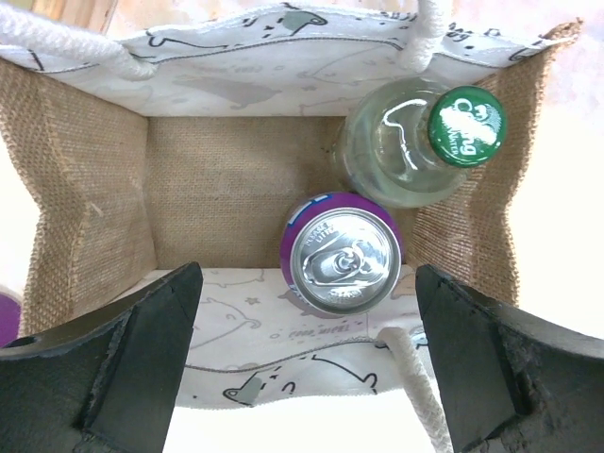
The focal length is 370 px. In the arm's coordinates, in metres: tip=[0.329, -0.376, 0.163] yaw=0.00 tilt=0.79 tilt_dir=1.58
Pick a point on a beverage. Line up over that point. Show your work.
Beverage: at (408, 153)
Spot straight below the gripper: (310, 262)
Gap right in the image ≈ 0.041 m
Gap up in the image ≈ 0.049 m
Image right, in the arm's axes = (cos(yaw), sin(yaw)) = (cos(0.00), sin(0.00)) = (1.000, 0.000)
Image up, in the arm's axes = (-sin(yaw), cos(yaw)) = (0.000, 1.000)
Move = gap right × image right + gap up × image up = 0.041 × (1.000, 0.000) + 0.049 × (0.000, 1.000) = (0.041, 0.049) m
Target = tip + move = (0.329, -0.376) + (0.041, 0.049) = (0.370, -0.327) m
Length of the move = √(0.041² + 0.049²) = 0.064 m
Lined up to begin with (within 0.02 m)? 0.064 ≥ 0.02, so no
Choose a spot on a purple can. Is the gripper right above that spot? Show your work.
Purple can: at (341, 252)
Spot straight below the gripper: (310, 262)
Gap right in the image ≈ 0.015 m
Gap up in the image ≈ 0.004 m
Image right, in the arm's axes = (cos(yaw), sin(yaw)) = (cos(0.00), sin(0.00)) = (1.000, 0.000)
Image up, in the arm's axes = (-sin(yaw), cos(yaw)) = (0.000, 1.000)
Move = gap right × image right + gap up × image up = 0.015 × (1.000, 0.000) + 0.004 × (0.000, 1.000) = (0.015, 0.004) m
Target = tip + move = (0.329, -0.376) + (0.015, 0.004) = (0.344, -0.372) m
Length of the move = √(0.015² + 0.004²) = 0.016 m
Lined up (within 0.02 m)? 0.016 < 0.02, so yes
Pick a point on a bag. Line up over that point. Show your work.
Bag: at (114, 136)
Spot straight below the gripper: (310, 262)
Gap right in the image ≈ -0.114 m
Gap up in the image ≈ 0.067 m
Image right, in the arm's axes = (cos(yaw), sin(yaw)) = (cos(0.00), sin(0.00)) = (1.000, 0.000)
Image up, in the arm's axes = (-sin(yaw), cos(yaw)) = (0.000, 1.000)
Move = gap right × image right + gap up × image up = -0.114 × (1.000, 0.000) + 0.067 × (0.000, 1.000) = (-0.114, 0.067) m
Target = tip + move = (0.329, -0.376) + (-0.114, 0.067) = (0.215, -0.309) m
Length of the move = √((-0.114)² + 0.067²) = 0.132 m
Lined up to begin with (within 0.02 m)? 0.132 ≥ 0.02, so no
